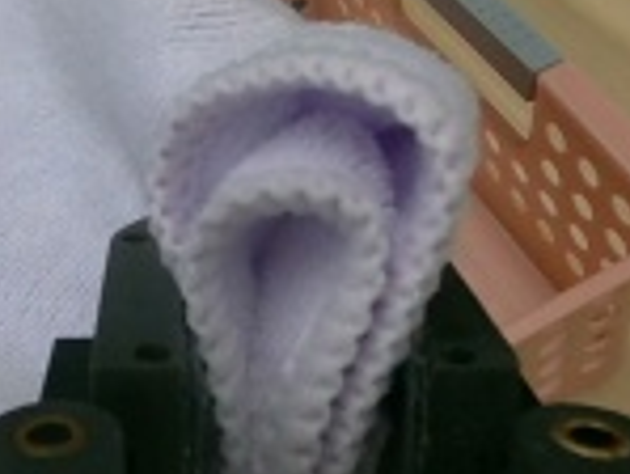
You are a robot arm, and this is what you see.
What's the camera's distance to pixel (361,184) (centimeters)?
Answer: 8.4 cm
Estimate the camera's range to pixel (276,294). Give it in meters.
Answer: 0.089 m
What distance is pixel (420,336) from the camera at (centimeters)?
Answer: 8.6 cm
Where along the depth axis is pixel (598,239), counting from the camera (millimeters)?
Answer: 279 mm
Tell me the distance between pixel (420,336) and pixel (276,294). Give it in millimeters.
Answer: 14 mm
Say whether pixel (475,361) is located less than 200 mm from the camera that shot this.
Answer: Yes
